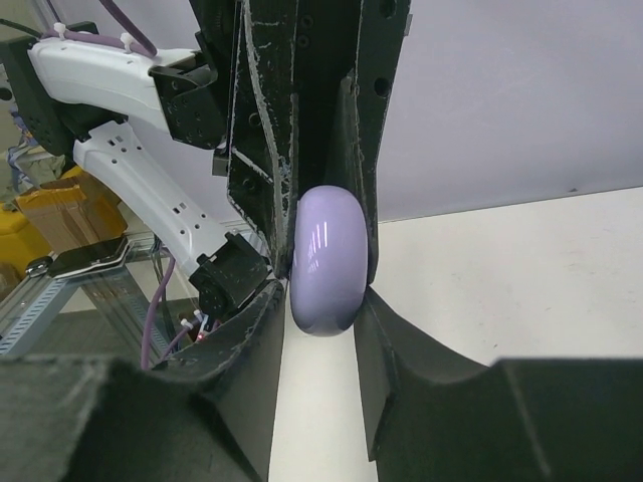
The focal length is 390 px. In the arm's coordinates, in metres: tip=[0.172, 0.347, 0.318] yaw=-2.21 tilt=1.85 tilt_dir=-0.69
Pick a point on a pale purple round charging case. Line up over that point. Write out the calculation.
Pale purple round charging case: at (332, 240)
Where the gripper would land: (319, 289)
Offset right in the image ≈ 0.011 m
Offset up in the image ≈ -0.018 m (measured in the arm's xy plane; from this camera angle, the point appears above the landing spot)
Image right, in the arm's axes = (cos(yaw), sin(yaw)) = (cos(-2.21), sin(-2.21)) = (-0.597, -0.803)
Image up, in the arm's axes = (-sin(yaw), cos(yaw)) = (0.803, -0.597)
Move = offset right × image right + offset up × image up = 0.011 × (-0.597, -0.803) + (-0.018) × (0.803, -0.597) = (-0.021, 0.002) m
Goal = tip + move = (0.172, 0.347) + (-0.021, 0.002) = (0.151, 0.349) m
Distance to move = √((-0.021)² + 0.002²) = 0.021 m
Lined up to begin with (within 0.02 m)? 0.021 ≥ 0.02, so no
